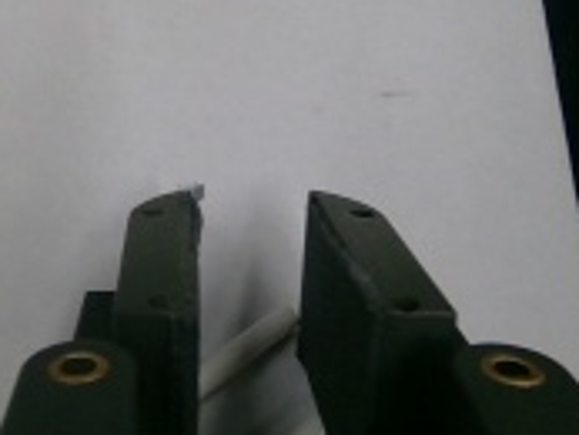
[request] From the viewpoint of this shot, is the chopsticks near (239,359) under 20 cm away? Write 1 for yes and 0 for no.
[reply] 1
